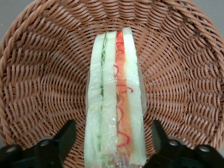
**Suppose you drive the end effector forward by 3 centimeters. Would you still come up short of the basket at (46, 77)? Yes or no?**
Yes

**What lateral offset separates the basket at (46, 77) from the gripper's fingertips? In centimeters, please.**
Left by 10.3 centimeters

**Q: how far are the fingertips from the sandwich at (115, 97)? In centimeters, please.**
Roughly 4.4 centimeters

